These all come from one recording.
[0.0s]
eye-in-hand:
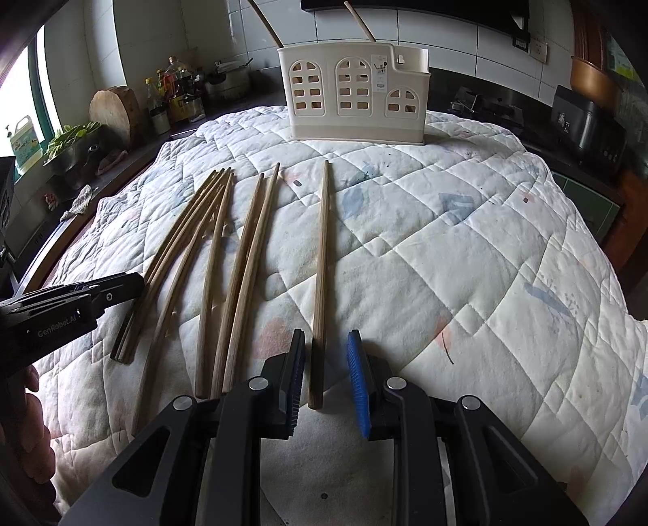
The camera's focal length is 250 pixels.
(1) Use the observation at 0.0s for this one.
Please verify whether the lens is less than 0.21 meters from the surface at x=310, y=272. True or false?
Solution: True
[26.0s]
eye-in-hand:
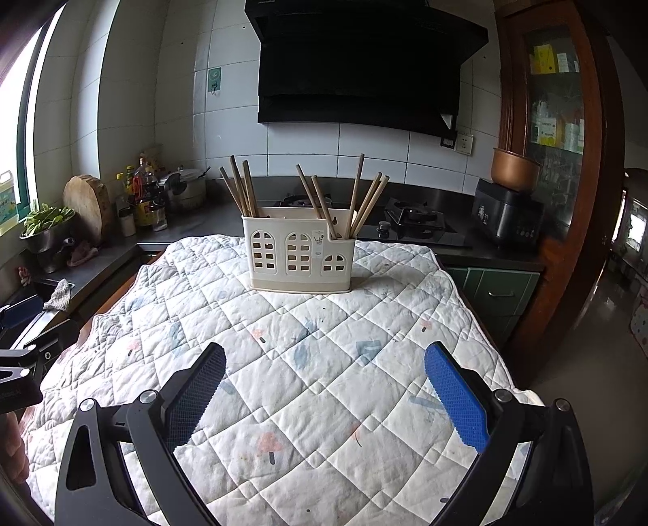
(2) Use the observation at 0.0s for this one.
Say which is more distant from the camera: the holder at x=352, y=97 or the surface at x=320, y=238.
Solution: Probably the holder at x=352, y=97.
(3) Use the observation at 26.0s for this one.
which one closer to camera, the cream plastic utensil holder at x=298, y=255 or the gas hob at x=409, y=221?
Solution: The cream plastic utensil holder is nearer.
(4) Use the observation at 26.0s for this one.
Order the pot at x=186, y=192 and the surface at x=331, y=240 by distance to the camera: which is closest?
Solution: The closer one is the surface at x=331, y=240.
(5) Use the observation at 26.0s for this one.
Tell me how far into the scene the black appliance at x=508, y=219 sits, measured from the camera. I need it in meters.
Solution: 0.711 meters or so.
